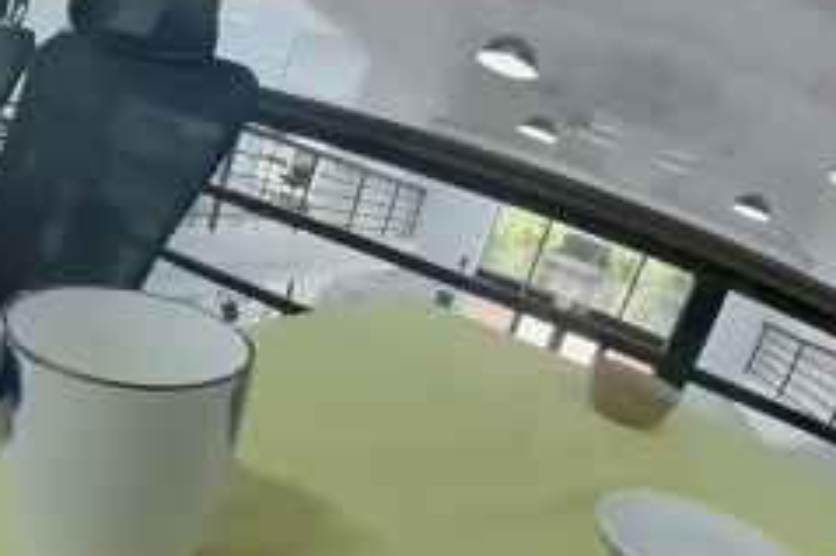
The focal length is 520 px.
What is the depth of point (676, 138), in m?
5.415
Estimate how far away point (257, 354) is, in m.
0.398
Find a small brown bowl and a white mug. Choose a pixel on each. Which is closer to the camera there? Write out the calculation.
Small brown bowl: at (627, 382), depth ≈ 53.7 cm
White mug: at (117, 445), depth ≈ 12.4 cm
Compare the depths: 12.4 < 53.7
Closer: white mug
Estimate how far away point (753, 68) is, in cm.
412.0
